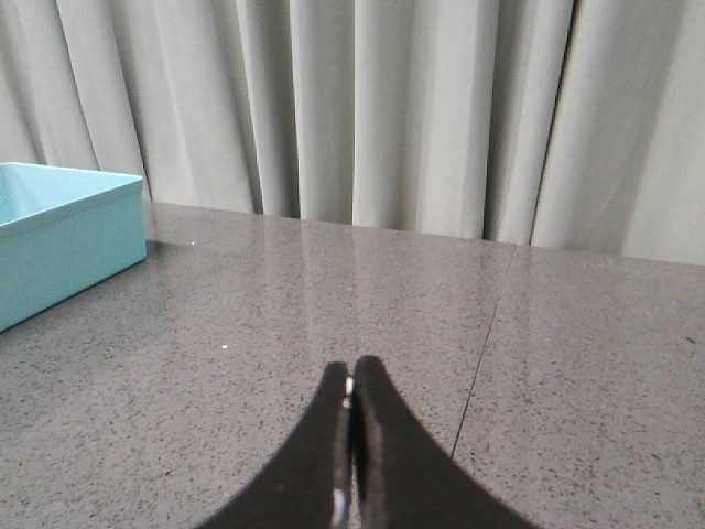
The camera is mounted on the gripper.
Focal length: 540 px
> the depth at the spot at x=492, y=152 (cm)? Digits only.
70.3
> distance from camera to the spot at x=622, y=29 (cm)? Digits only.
59.0
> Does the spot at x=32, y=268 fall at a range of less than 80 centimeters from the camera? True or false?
True
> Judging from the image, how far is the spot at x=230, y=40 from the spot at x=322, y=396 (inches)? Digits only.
30.5
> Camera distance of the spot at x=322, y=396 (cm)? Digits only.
9.6
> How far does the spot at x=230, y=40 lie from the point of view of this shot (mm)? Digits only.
778
